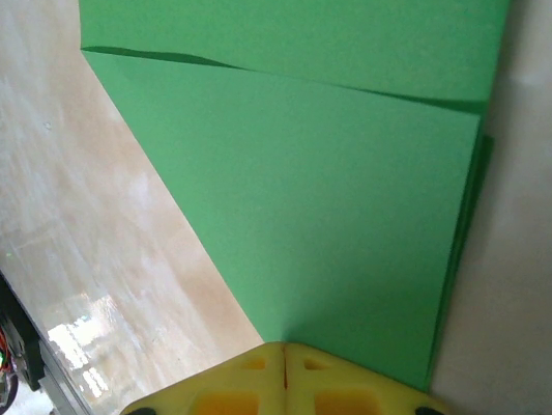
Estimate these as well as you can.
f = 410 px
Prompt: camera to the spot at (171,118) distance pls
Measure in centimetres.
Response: 9.6 cm.

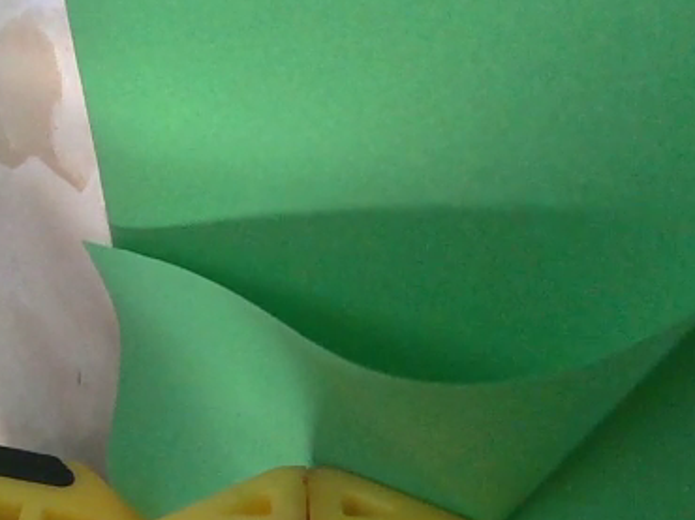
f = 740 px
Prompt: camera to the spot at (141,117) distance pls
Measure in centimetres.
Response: 10.2 cm.

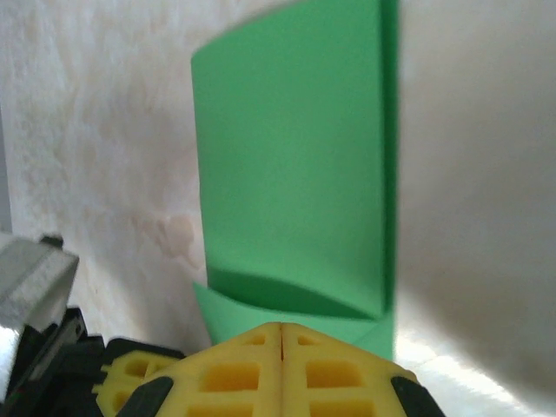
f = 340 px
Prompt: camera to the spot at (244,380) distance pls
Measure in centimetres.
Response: 7.2 cm.

